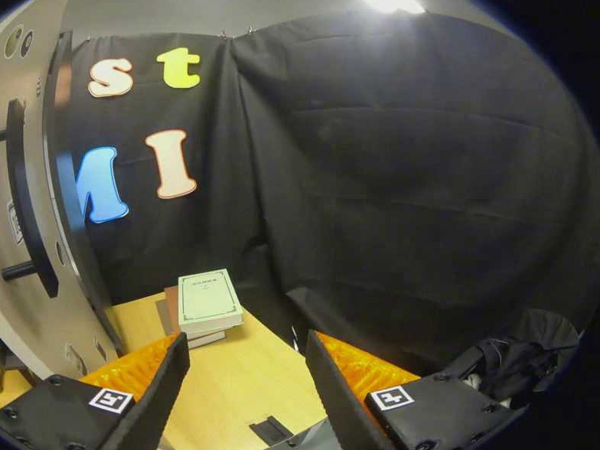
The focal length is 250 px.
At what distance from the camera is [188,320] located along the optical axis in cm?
53.3

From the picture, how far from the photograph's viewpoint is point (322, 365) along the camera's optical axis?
11.3 cm

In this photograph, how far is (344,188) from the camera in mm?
807

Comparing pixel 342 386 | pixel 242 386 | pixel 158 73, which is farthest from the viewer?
pixel 158 73

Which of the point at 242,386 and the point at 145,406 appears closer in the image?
the point at 145,406

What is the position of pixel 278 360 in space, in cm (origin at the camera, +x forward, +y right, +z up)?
(55.7, -3.9, -40.5)

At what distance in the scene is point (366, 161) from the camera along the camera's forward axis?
2.451 feet

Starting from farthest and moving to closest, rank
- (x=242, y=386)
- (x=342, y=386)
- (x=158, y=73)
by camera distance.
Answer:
(x=158, y=73) > (x=242, y=386) > (x=342, y=386)

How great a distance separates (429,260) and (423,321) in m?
0.275

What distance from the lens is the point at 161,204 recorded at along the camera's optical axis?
2.624 feet

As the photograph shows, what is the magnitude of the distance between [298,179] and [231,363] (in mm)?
717

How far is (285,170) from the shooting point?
874 mm

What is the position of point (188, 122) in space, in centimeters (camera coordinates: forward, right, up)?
(82.3, -42.0, 47.5)

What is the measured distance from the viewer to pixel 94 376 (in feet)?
0.188

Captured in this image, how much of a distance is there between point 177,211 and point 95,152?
417mm

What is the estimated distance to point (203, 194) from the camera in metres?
0.917

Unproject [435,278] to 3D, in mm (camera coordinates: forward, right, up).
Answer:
(720, 473, -193)

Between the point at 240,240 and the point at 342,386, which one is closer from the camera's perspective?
the point at 342,386

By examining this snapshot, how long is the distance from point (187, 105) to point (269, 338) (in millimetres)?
1016

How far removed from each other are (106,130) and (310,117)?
735 mm

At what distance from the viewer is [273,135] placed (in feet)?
2.821

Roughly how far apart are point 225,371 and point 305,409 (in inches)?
9.47

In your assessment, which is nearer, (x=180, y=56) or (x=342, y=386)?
(x=342, y=386)
